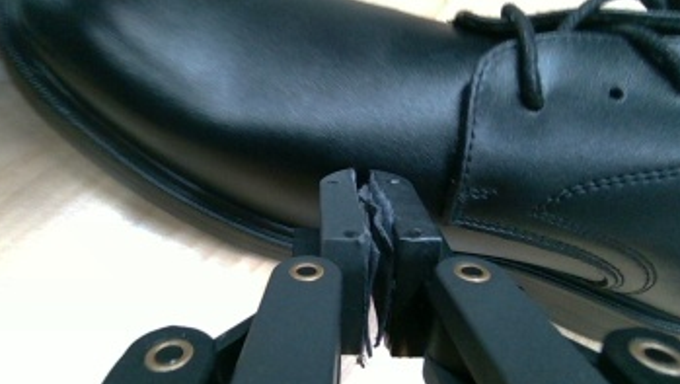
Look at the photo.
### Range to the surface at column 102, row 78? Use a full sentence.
In this image, the depth of the surface at column 102, row 78 is roughly 11.7cm.

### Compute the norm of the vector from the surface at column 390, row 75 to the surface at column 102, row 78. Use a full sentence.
The straight-line distance between the surface at column 390, row 75 and the surface at column 102, row 78 is 8.1cm.

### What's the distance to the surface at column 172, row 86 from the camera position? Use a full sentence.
Relative to the camera, the surface at column 172, row 86 sits at a depth of 11.3cm.

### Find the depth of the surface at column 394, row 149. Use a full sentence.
Relative to the camera, the surface at column 394, row 149 sits at a depth of 10.9cm.

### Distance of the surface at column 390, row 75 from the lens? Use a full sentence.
Relative to the camera, the surface at column 390, row 75 sits at a depth of 11.2cm.

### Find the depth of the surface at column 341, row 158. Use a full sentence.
The surface at column 341, row 158 is at a depth of 10.9cm.

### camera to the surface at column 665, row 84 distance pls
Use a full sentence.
Measured from the camera, the surface at column 665, row 84 is 11.0cm away.

